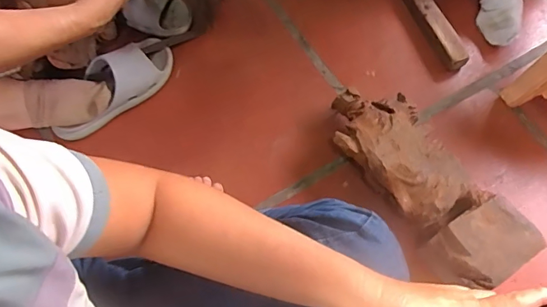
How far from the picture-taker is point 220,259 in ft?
1.176

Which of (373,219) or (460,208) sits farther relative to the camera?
(460,208)

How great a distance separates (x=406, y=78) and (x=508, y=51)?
0.227 m

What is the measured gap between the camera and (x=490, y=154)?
2.603ft

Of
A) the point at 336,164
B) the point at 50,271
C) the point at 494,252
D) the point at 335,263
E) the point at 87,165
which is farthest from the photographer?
the point at 336,164

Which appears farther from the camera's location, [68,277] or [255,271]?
[255,271]

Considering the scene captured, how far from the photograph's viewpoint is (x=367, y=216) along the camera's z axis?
0.419 m

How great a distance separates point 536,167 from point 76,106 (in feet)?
2.645

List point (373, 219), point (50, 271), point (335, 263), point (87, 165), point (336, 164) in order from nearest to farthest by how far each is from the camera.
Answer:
point (50, 271), point (87, 165), point (335, 263), point (373, 219), point (336, 164)

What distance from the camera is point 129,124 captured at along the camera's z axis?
30.67 inches

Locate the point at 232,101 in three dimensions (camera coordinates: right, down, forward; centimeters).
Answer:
(-7.7, -9.8, 82.9)

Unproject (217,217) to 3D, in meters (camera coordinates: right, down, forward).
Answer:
(-0.046, 0.052, 0.359)

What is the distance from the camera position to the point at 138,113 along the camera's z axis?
0.788 meters

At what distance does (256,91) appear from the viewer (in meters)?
0.839

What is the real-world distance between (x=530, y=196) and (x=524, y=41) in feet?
1.124

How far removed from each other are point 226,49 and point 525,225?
0.597 m

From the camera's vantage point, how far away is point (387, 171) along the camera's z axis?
68.1 centimetres

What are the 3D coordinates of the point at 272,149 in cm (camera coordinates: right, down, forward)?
(-0.3, -0.7, 79.9)

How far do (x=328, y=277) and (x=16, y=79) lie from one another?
2.096ft

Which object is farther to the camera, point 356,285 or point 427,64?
point 427,64

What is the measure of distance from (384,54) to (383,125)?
0.205 meters

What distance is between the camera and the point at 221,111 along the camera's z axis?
0.818 metres

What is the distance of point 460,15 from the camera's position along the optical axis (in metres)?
0.953
